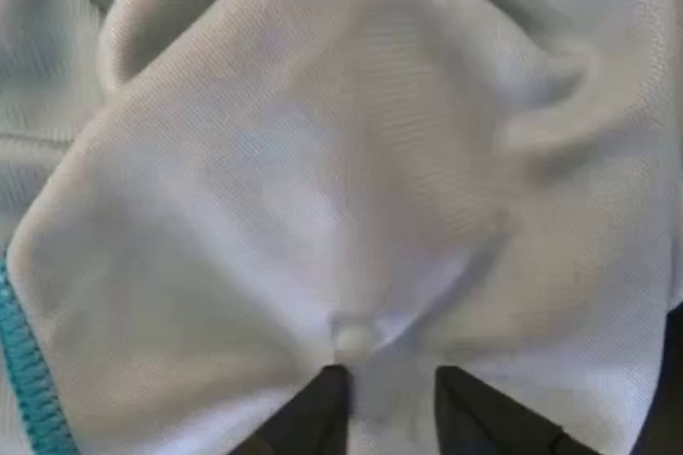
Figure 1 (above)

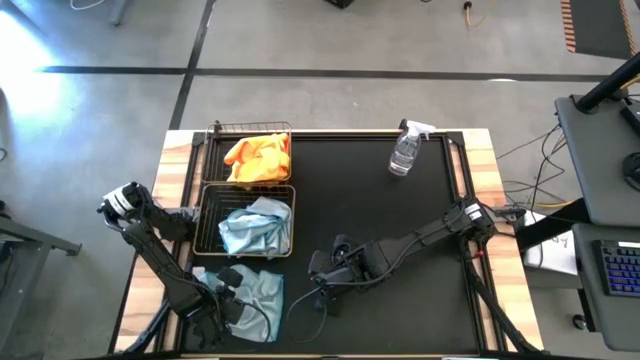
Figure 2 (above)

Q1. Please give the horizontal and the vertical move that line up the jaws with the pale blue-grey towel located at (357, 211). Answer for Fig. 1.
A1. 0.8cm left, then 3.5cm up

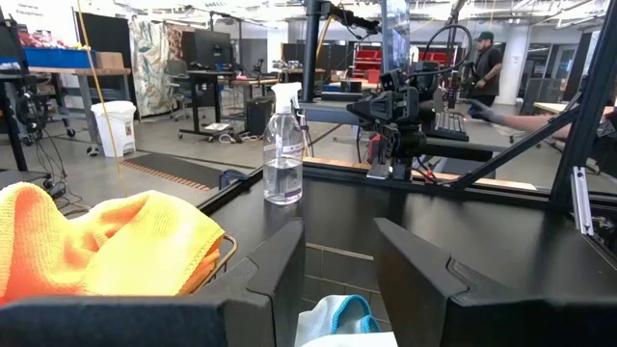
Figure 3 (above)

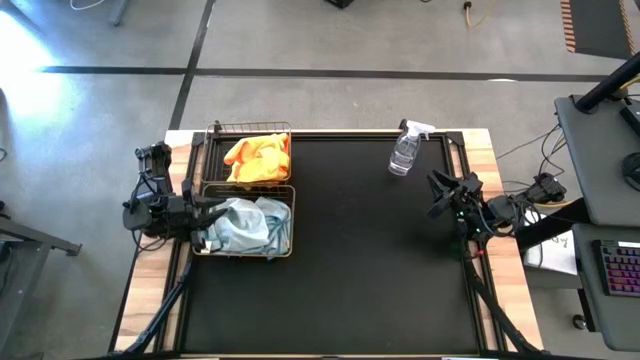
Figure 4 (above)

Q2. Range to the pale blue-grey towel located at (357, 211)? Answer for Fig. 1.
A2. about 10.9cm

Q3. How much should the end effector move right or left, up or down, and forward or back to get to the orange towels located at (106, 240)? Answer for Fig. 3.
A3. 16.3cm left, then 6.8cm down, then 10.4cm forward

